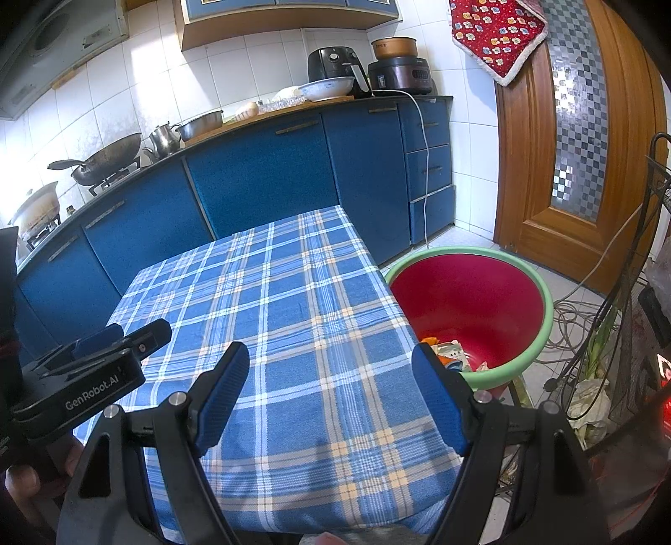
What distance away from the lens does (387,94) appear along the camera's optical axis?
3.141 feet

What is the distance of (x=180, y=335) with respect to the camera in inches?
12.94

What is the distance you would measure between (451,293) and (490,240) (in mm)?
1082

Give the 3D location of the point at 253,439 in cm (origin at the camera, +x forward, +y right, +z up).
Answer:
(19.2, -7.1, -14.8)

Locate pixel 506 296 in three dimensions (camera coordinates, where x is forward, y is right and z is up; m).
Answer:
(0.360, 0.292, -0.032)

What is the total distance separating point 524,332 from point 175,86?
1.475 m

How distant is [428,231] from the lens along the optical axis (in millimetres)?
1325

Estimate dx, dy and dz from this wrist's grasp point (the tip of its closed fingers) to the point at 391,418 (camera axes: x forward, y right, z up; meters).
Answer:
(0.058, 0.049, -0.081)

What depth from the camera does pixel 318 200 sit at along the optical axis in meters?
0.897

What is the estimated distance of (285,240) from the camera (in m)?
0.488

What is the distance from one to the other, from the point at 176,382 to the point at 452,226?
1.562 meters

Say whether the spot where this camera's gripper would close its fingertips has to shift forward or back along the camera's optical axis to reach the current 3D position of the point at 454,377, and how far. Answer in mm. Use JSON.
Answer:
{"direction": "back", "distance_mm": 46}

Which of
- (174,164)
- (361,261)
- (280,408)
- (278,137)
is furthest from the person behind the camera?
(278,137)

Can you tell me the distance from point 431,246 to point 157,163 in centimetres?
130.1

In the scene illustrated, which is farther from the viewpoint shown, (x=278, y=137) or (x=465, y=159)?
(x=465, y=159)

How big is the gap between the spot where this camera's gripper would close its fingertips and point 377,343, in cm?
13.5

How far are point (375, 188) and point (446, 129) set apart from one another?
1.924 feet

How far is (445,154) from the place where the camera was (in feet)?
3.806

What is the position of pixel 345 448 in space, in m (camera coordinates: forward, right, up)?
(0.175, 0.011, -0.138)

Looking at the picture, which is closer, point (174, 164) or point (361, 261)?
point (361, 261)

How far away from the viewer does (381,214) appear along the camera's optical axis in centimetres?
109.6

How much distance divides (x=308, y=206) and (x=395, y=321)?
0.703 meters

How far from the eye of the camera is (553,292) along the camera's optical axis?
853 millimetres

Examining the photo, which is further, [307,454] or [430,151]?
[430,151]

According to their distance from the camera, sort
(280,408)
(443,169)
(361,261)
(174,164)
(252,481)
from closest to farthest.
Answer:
(252,481) → (280,408) → (361,261) → (174,164) → (443,169)

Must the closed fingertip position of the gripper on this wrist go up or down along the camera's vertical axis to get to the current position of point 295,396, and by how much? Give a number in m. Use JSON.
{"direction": "down", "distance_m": 0.076}

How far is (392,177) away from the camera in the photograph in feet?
3.397
